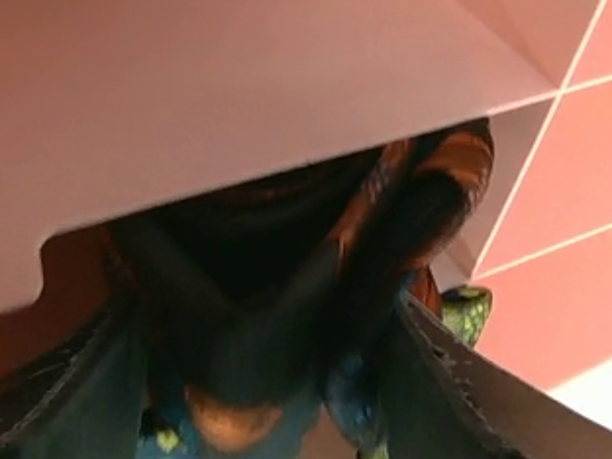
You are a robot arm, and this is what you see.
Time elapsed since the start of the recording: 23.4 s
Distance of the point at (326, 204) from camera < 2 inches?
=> no
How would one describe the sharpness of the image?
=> Blurry, with soft detail
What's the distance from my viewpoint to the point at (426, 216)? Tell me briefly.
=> Roughly 5.5 inches from the viewpoint.
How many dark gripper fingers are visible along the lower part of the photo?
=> Two
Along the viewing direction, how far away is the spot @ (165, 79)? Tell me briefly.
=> 5.4 inches or so.
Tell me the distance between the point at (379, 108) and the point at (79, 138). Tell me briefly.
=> Roughly 2.1 inches in a straight line.
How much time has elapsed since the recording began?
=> 23.4 s
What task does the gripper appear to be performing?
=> Handling a multicoloured, patterned item
